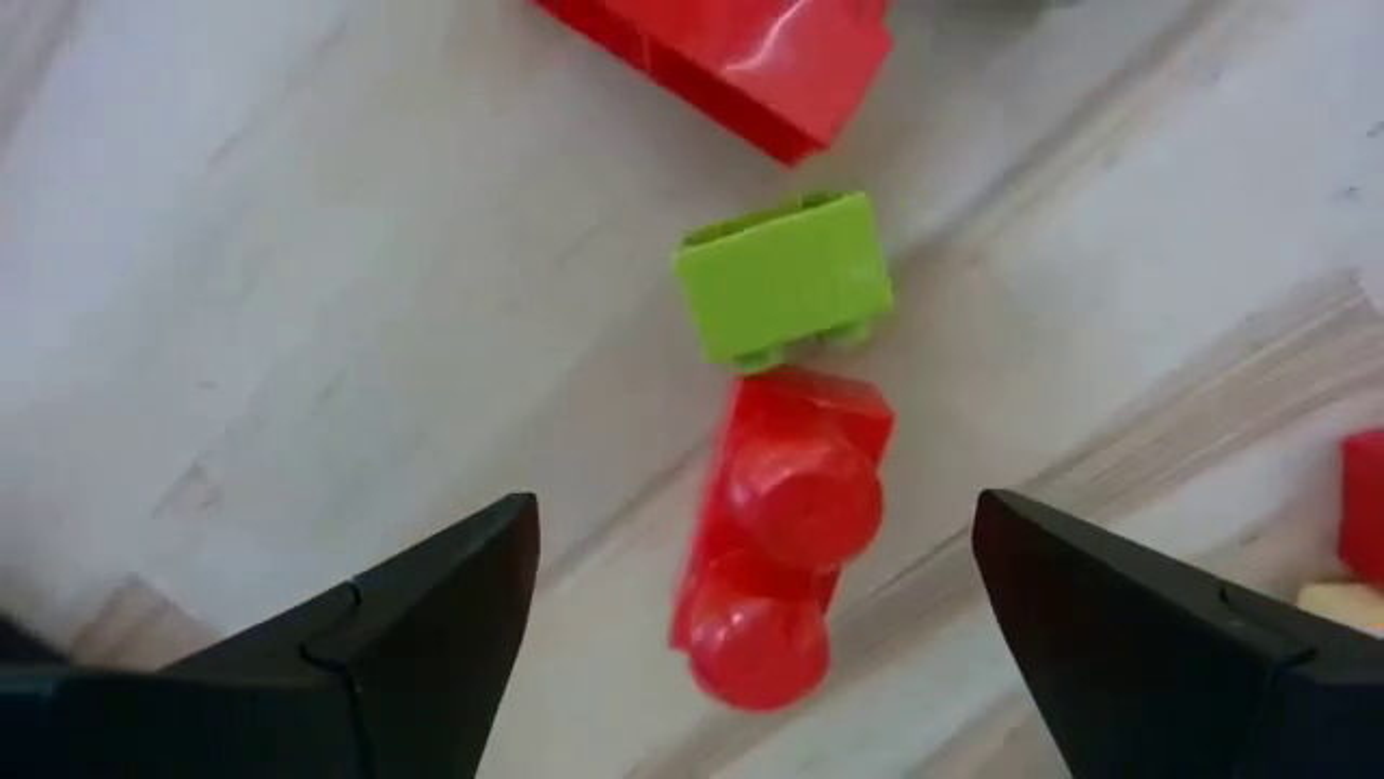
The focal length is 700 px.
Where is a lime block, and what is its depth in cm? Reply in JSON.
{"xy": [783, 278], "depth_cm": 11.0}
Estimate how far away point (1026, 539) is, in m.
0.09
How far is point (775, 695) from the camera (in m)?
0.12
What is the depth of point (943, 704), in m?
0.17
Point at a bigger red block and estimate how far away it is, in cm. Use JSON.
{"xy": [725, 68], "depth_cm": 10.0}
